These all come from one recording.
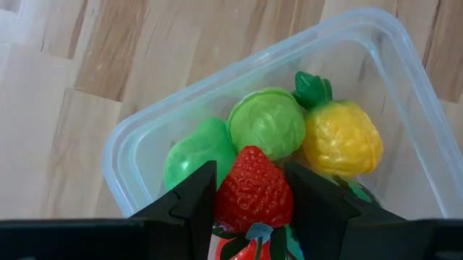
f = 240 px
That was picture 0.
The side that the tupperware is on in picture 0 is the right.
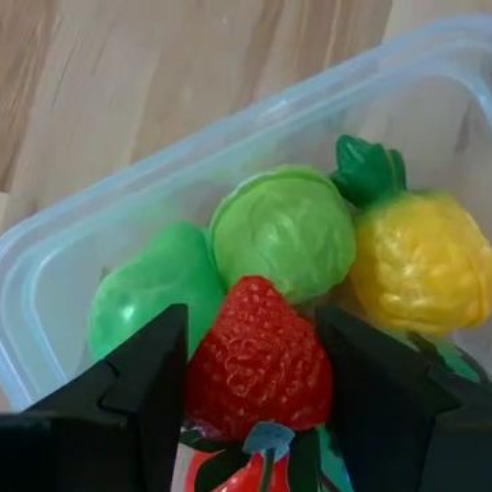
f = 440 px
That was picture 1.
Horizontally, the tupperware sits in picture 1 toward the right.
